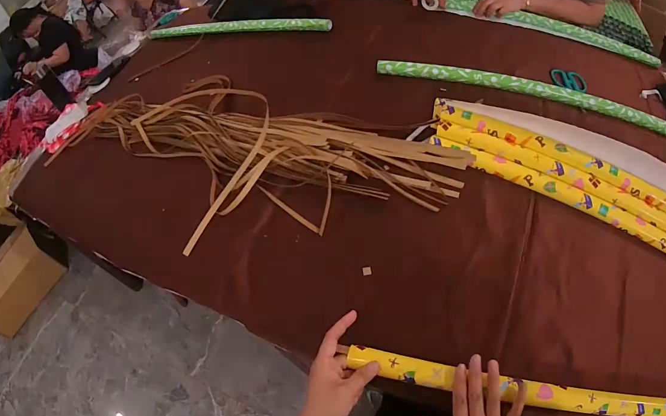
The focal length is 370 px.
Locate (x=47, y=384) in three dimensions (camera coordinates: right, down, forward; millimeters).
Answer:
(-1372, 811, 1227)

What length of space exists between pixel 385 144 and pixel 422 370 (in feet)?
1.19

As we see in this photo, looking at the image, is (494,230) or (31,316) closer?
(494,230)

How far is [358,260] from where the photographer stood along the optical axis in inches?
20.08

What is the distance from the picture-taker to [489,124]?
1.806 feet

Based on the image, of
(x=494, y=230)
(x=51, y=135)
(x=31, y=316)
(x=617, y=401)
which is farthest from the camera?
(x=31, y=316)

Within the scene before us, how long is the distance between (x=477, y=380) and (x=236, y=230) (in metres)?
0.41

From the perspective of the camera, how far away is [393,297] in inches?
18.50

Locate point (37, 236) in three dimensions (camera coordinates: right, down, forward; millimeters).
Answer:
(-1462, 95, 1411)

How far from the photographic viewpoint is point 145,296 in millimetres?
1421

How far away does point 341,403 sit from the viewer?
363 mm

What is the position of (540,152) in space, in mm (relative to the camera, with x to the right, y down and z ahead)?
(324, -95, 511)

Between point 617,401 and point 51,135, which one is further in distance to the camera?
point 51,135

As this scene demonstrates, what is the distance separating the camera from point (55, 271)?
146.6 centimetres

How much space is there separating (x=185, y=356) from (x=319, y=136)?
1.05m

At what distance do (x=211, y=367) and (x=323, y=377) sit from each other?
100.8cm

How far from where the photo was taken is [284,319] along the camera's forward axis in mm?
494

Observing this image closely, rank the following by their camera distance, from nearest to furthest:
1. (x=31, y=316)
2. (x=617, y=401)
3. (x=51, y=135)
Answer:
(x=617, y=401)
(x=51, y=135)
(x=31, y=316)

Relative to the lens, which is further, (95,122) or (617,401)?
(95,122)

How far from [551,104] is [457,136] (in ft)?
0.92

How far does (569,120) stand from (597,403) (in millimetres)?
532

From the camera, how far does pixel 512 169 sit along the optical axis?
530 millimetres

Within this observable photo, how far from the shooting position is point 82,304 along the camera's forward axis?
1.44 metres
